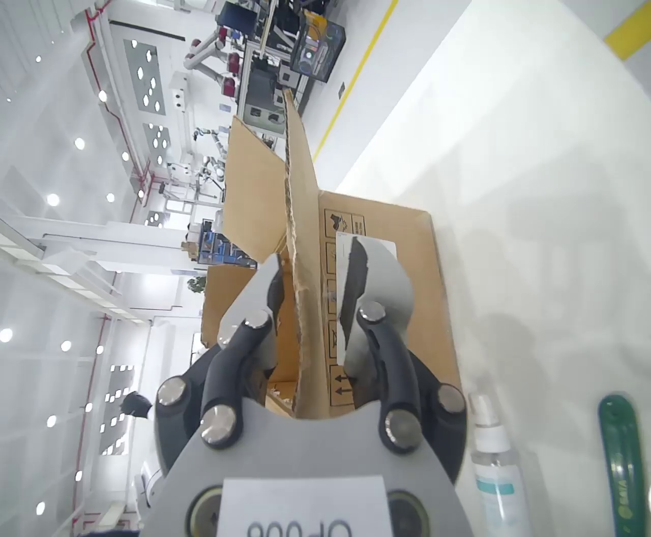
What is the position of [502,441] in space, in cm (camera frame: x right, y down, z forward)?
(15.1, 15.2, 18.3)

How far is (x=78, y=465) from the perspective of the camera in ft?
15.20

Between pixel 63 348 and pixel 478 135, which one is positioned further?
pixel 63 348

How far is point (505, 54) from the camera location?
9.01 inches

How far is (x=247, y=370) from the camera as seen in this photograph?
0.07m

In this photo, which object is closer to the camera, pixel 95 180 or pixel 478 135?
pixel 478 135

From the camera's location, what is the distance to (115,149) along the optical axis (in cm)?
564.2

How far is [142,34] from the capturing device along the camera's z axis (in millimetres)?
4302

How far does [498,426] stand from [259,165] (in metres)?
0.35

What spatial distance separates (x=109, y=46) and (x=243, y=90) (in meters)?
4.03

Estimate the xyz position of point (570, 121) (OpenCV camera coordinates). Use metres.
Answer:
(0.203, -0.108, 0.176)

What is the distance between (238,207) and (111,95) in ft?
23.27

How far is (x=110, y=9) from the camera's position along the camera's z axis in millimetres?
3898

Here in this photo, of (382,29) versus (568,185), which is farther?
(382,29)

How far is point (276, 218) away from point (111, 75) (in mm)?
7084

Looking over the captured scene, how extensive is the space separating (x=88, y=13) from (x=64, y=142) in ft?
7.17

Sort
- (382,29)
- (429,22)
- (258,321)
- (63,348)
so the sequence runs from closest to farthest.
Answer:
(258,321) → (429,22) → (382,29) → (63,348)

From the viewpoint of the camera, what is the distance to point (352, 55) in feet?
6.66

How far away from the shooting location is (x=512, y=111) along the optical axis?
0.22m

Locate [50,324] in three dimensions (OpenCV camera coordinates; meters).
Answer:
(-5.027, 1.296, 4.236)

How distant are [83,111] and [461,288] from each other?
6.88 meters

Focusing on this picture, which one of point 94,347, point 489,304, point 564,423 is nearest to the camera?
point 564,423

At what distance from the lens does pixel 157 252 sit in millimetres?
5055
